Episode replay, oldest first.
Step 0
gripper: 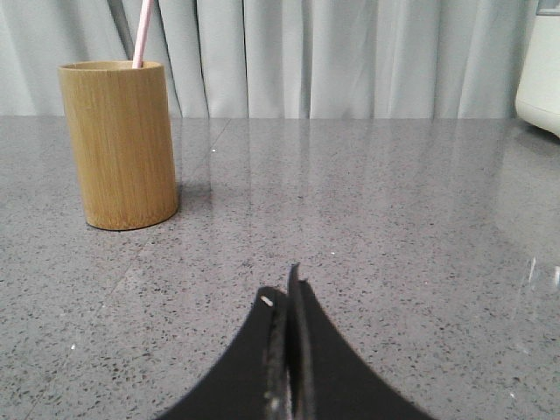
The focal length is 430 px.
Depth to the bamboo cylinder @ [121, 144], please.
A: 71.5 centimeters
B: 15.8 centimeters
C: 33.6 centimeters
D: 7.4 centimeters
C
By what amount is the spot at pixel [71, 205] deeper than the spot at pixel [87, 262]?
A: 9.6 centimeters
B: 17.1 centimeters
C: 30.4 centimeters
A
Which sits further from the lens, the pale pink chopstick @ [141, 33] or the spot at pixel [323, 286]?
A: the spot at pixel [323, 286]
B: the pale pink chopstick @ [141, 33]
B
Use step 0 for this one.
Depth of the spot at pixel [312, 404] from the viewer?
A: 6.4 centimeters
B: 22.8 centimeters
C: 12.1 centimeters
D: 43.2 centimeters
A
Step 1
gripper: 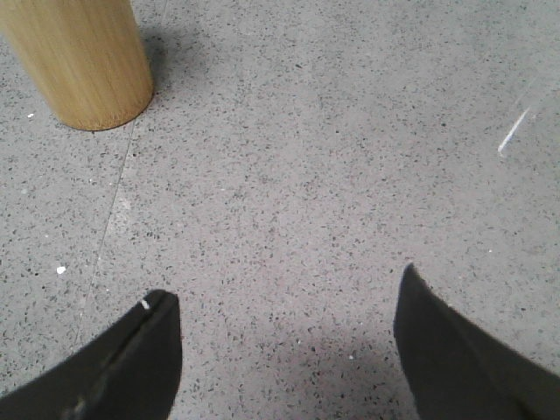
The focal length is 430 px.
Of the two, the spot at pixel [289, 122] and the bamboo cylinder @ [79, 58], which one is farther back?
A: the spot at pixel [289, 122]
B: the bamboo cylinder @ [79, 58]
A
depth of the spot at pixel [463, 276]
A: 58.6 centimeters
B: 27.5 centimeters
B
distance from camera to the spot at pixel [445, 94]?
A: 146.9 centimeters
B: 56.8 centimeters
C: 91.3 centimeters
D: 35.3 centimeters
D
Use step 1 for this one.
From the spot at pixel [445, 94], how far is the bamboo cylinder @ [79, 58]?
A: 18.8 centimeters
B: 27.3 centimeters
B
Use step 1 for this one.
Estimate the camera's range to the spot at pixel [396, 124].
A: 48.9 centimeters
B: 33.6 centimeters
B
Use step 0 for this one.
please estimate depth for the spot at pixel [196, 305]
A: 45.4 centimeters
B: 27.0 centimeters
B
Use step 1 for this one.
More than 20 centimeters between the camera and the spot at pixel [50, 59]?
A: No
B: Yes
B
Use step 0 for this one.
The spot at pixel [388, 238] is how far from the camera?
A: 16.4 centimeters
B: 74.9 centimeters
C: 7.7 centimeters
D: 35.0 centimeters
D
